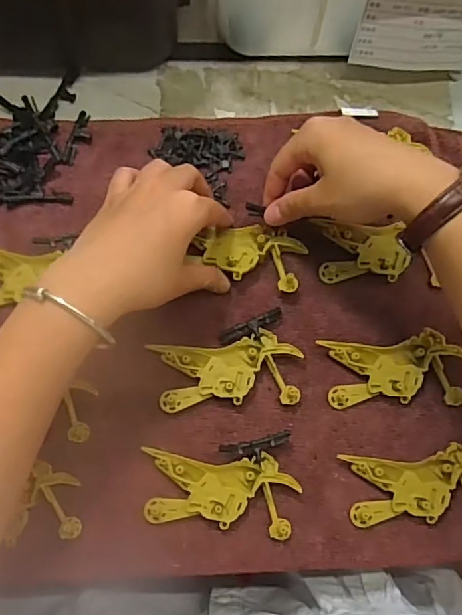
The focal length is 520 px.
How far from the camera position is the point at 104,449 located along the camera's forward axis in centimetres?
34.5

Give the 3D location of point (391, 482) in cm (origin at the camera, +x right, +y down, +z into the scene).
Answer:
(11.0, 12.1, 34.5)

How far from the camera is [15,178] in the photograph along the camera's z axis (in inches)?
15.85

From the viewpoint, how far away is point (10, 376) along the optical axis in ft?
0.85

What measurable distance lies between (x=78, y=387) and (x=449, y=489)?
262 millimetres

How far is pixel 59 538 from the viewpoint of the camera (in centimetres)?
32.2

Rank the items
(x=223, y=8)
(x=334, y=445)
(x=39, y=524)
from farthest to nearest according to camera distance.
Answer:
1. (x=223, y=8)
2. (x=334, y=445)
3. (x=39, y=524)

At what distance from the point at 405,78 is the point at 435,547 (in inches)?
14.80

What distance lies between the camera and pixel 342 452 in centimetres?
35.5

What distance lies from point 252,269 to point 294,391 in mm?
95

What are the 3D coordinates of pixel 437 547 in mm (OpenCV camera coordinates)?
(140, 163, 336)

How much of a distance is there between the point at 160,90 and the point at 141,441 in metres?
0.28

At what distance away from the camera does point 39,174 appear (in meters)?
0.40

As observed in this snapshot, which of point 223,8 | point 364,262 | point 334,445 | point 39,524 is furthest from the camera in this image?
point 223,8

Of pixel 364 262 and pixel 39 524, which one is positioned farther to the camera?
pixel 364 262

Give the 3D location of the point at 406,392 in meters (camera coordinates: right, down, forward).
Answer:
(0.125, 0.061, 0.365)

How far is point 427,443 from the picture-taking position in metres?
0.36

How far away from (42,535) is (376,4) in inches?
17.15

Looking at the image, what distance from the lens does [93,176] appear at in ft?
1.35

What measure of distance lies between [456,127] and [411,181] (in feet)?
0.64

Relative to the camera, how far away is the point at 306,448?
0.35m

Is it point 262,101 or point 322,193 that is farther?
point 262,101
